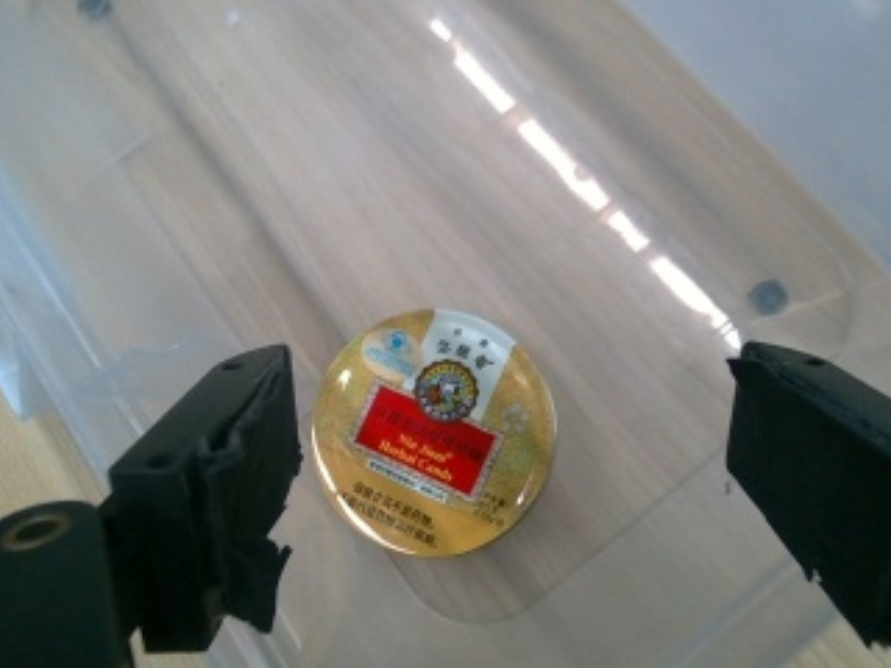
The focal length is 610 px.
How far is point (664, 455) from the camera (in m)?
0.189
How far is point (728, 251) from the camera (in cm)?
20.2
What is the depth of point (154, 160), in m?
0.225
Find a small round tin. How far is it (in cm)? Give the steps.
Pixel: (435, 418)
Endpoints: (434, 310), (434, 555)
Apparent span = 555 − 310 = 245 px
Real span ≈ 6.8 cm
Distance = focal length × real span ÷ apparent span = 610 × 6.8 ÷ 245 = 16.9 cm
